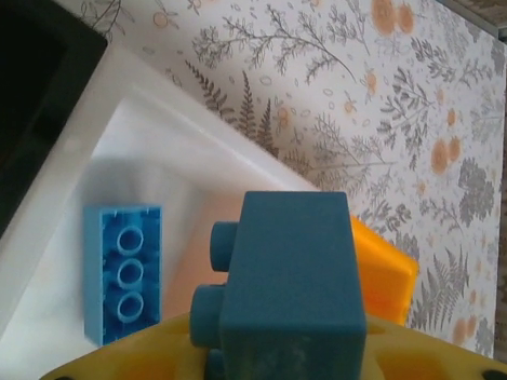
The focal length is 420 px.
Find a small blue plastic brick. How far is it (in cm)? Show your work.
Pixel: (120, 234)
Opposite edges: (84, 275), (160, 275)
Size in pixels = 160 − 84 = 76 px
True size ≈ 3.5 cm
Distance = focal length × true size ÷ size in pixels = 420 × 3.5 ÷ 76 = 19.3 cm
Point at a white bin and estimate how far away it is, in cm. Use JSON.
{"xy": [139, 153], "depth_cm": 22.0}
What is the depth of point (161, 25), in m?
0.232
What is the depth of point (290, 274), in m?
0.066
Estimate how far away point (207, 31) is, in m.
0.253
